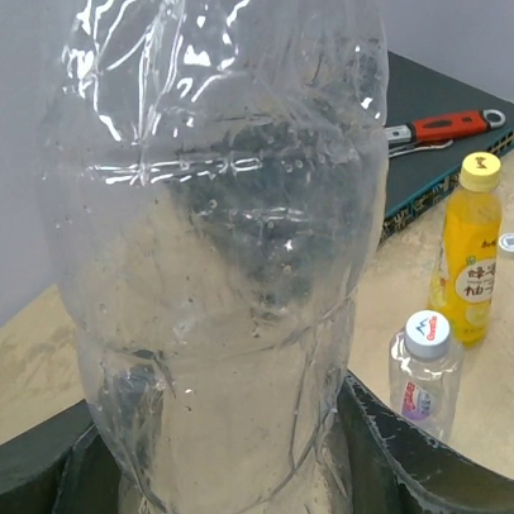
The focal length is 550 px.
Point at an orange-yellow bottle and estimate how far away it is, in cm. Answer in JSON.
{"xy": [462, 276], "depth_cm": 49.8}
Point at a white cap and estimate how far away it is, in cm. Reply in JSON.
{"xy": [429, 324], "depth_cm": 39.8}
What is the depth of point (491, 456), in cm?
50.6
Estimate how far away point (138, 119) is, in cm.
8.8
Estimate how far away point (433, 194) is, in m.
0.70
